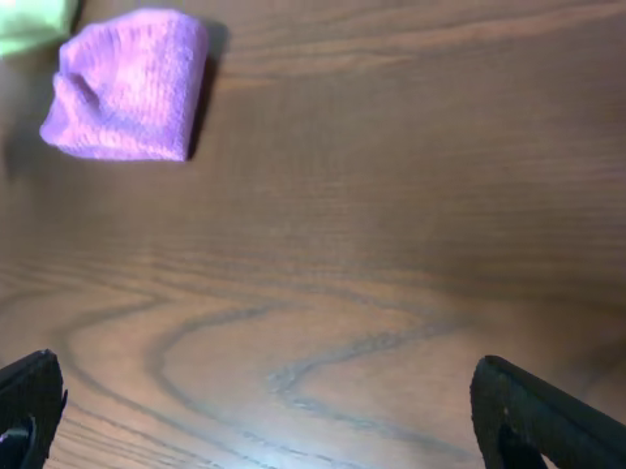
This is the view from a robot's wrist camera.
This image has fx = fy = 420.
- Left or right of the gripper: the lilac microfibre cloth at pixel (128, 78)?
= left
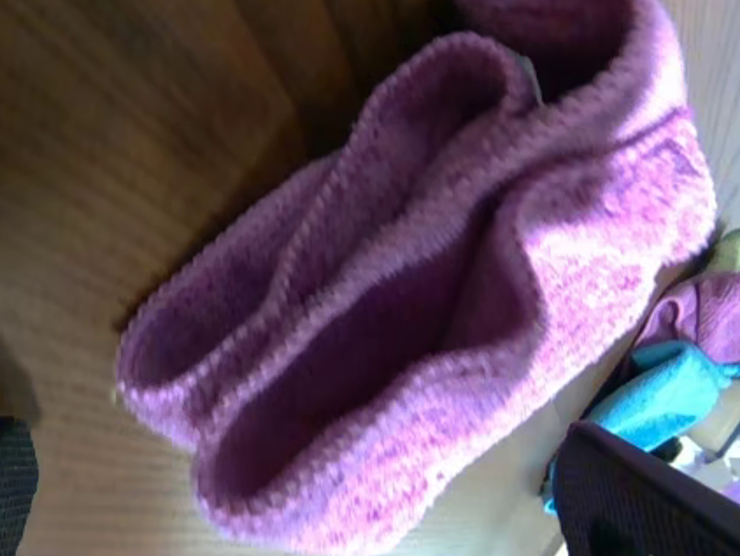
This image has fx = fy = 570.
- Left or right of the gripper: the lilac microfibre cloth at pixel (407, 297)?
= right
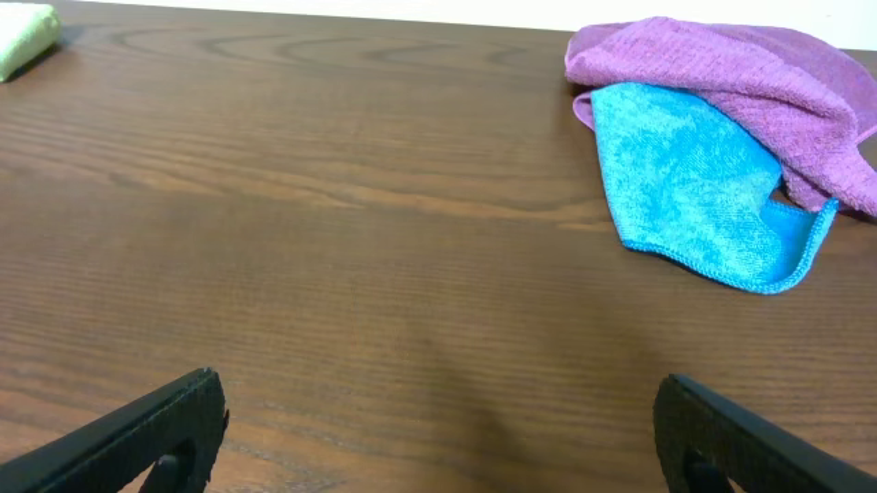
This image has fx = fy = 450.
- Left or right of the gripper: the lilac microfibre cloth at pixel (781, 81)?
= right
